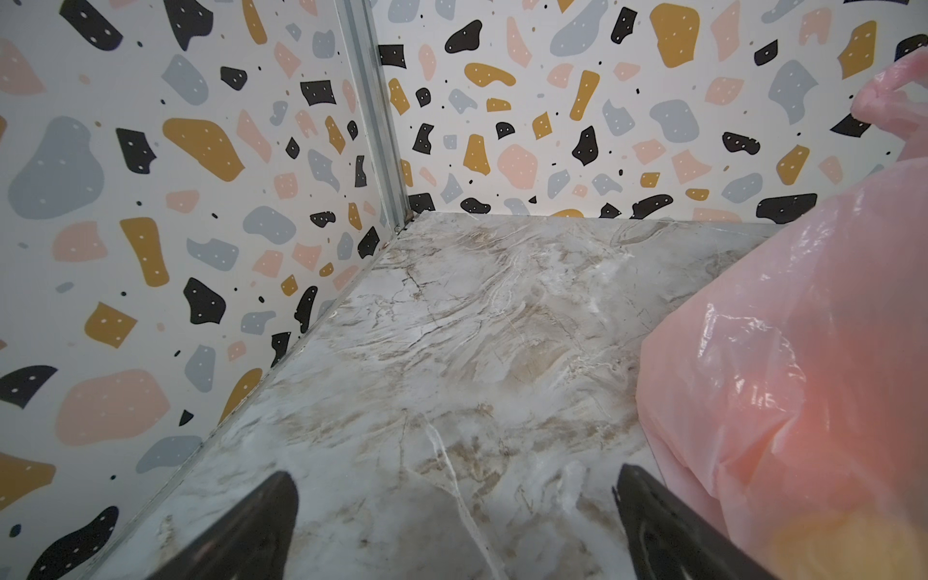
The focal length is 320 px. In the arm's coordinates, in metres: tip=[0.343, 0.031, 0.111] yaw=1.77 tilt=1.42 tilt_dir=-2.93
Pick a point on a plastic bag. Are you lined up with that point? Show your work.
Plastic bag: at (784, 375)
Spot straight below the gripper: below the image
Error right in the image ≈ 0.146 m
Error up in the image ≈ 0.053 m
Image right, in the arm's axes = (cos(yaw), sin(yaw)) = (cos(1.77), sin(1.77)) = (-0.198, 0.980)
Image up, in the arm's axes = (-sin(yaw), cos(yaw)) = (-0.980, -0.198)
Move = error right × image right + error up × image up = 0.146 × (-0.198, 0.980) + 0.053 × (-0.980, -0.198) = (-0.081, 0.133) m
Goal = tip + move = (0.343, 0.031) + (-0.081, 0.133) = (0.262, 0.164) m
Length of the move = √((-0.081)² + 0.133²) = 0.156 m
Lined up (within 0.02 m)? 0.156 ≥ 0.02, so no
